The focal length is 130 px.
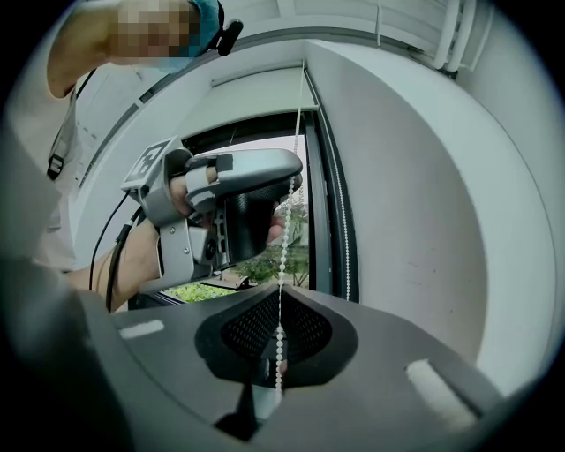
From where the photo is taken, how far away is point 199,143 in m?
0.576

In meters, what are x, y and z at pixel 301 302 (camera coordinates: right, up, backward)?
(0.012, -0.052, -0.079)

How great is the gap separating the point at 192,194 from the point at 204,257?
5.2 centimetres

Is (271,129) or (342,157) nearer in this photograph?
(342,157)

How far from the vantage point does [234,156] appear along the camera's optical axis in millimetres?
101

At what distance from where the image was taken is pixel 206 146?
0.592m

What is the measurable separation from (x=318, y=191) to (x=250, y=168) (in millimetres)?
275

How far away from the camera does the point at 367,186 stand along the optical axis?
0.198 meters

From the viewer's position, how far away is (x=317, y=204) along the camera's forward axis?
1.097ft

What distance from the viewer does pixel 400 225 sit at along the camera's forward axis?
0.120 metres

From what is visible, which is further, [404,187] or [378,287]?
[378,287]

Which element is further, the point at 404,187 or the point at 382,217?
the point at 382,217

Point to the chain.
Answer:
[284,237]

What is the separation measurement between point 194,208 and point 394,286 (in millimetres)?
232

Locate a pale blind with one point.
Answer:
[259,92]

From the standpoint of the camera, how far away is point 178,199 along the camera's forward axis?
3.92 inches

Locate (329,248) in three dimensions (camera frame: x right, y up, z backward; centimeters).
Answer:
(11.0, -6.0, -29.9)

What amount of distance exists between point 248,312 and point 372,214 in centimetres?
21.1

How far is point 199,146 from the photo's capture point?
59.1 cm
